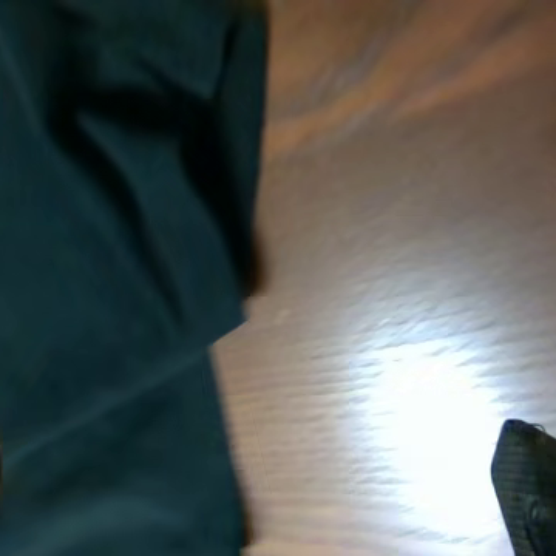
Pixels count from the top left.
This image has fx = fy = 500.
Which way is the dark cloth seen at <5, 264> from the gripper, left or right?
For the dark cloth seen at <5, 264>, it's left.
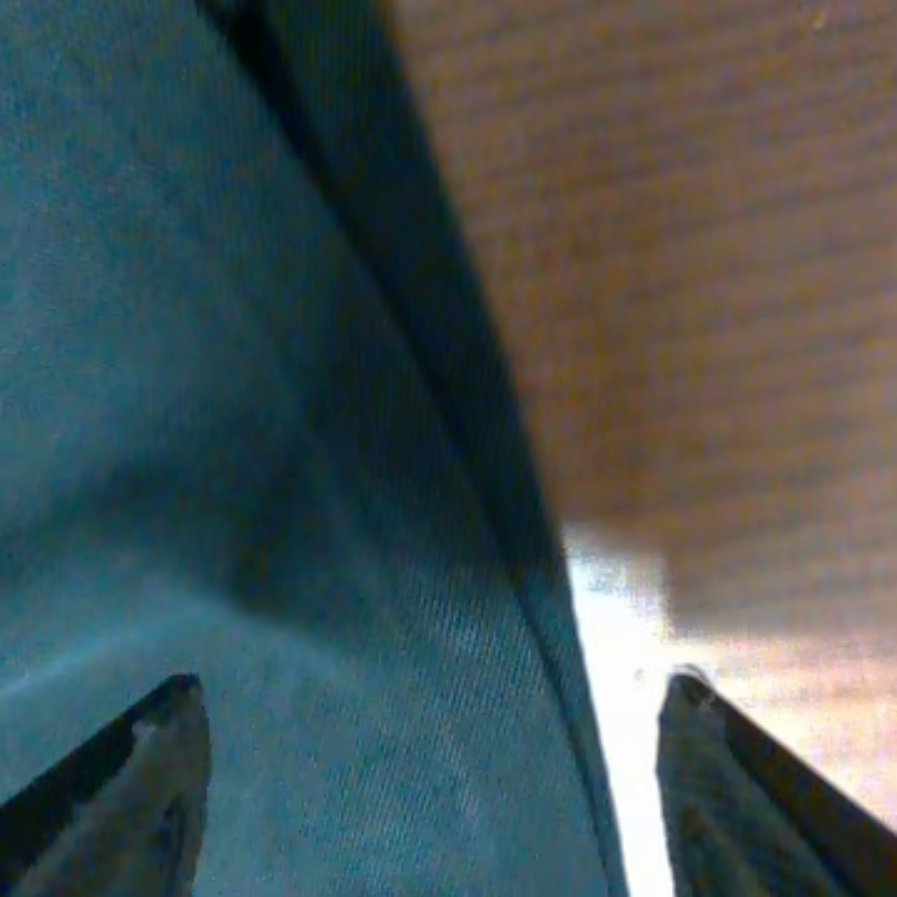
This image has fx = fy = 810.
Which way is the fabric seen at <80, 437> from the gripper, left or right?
For the fabric seen at <80, 437>, it's left.
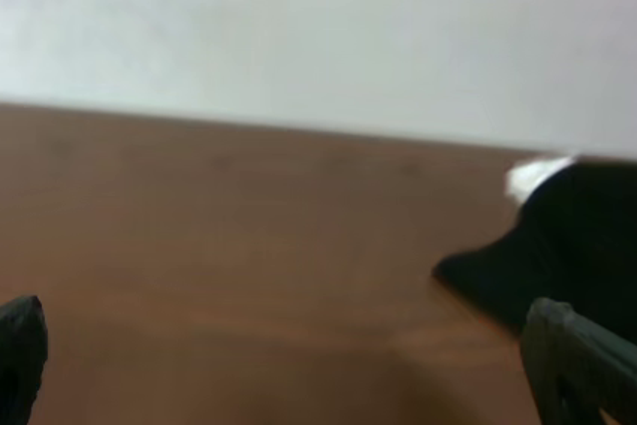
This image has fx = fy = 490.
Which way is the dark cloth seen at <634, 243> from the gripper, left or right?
For the dark cloth seen at <634, 243>, it's right.
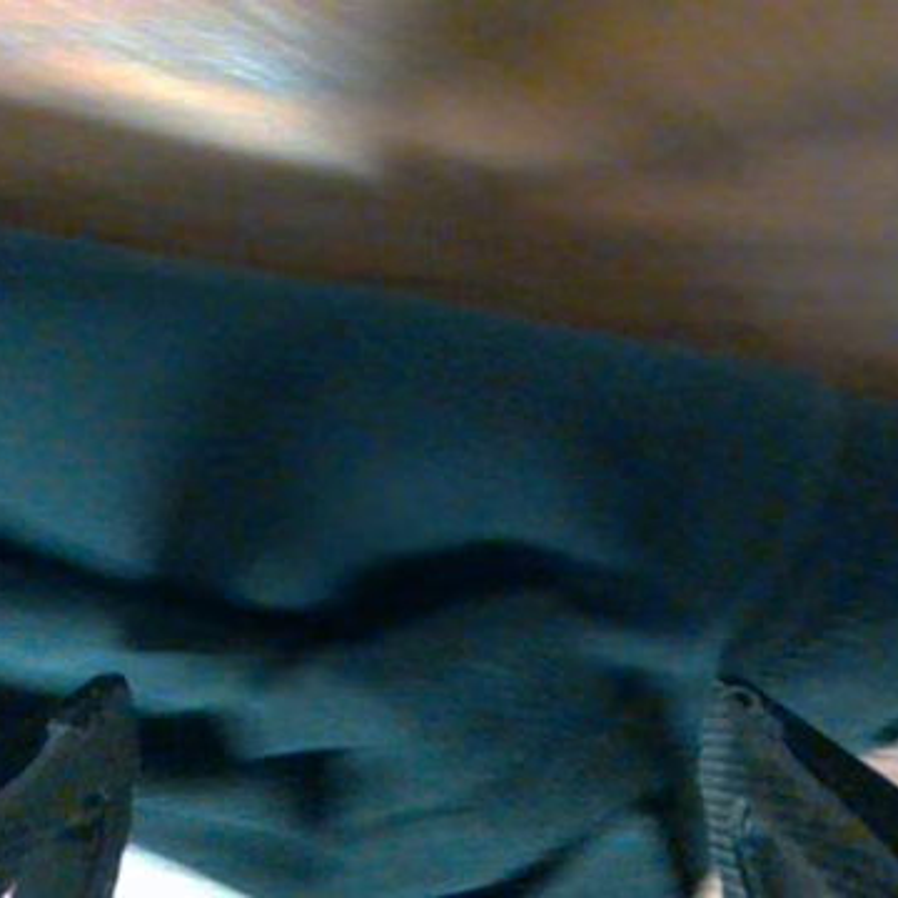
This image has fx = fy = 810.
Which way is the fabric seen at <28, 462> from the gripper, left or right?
For the fabric seen at <28, 462>, it's left.
